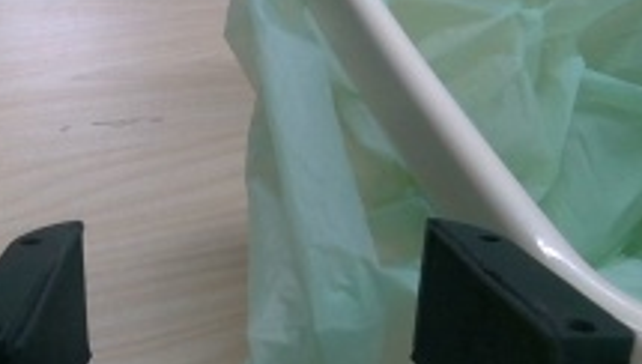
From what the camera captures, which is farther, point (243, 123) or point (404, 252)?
point (243, 123)

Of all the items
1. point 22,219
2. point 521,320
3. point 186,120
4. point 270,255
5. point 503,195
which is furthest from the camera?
point 186,120

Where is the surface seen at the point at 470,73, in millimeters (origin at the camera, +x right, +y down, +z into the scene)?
(45, -34, 218)

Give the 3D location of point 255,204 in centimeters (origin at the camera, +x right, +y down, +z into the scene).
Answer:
(-1.8, 0.6, 17.8)

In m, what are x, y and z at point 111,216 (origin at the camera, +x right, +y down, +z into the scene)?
(-0.095, 0.016, 0.283)

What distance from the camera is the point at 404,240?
15.1 centimetres

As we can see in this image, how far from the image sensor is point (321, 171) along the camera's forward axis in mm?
153

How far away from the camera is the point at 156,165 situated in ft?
1.016

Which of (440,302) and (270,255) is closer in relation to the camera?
(440,302)

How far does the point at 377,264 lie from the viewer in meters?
0.142

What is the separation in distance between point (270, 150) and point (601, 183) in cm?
12.8

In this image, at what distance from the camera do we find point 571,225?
0.234 metres

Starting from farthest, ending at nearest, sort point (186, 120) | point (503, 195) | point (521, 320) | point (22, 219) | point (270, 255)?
point (186, 120), point (22, 219), point (270, 255), point (503, 195), point (521, 320)

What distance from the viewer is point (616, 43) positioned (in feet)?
0.791

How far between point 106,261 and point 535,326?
224mm

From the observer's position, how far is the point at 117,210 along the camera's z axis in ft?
0.940

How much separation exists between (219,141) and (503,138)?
0.152m

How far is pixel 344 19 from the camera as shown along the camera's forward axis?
0.559 feet

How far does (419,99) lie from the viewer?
0.491 ft

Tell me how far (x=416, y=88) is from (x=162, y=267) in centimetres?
16.2

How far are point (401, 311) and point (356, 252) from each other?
0.051 feet

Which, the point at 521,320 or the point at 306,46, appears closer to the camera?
the point at 521,320

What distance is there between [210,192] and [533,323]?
0.242 meters
